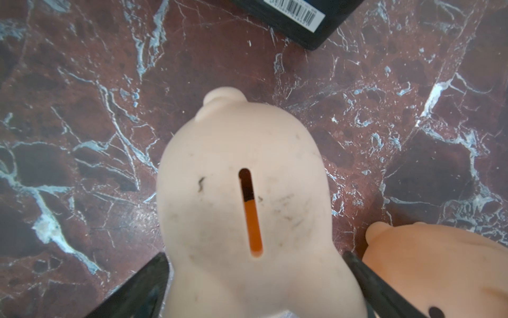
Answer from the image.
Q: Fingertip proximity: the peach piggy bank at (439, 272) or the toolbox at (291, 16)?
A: The peach piggy bank
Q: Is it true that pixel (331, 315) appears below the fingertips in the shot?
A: Yes
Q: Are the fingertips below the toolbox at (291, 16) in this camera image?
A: Yes
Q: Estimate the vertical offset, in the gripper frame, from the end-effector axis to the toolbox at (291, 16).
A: Up 11.5 cm
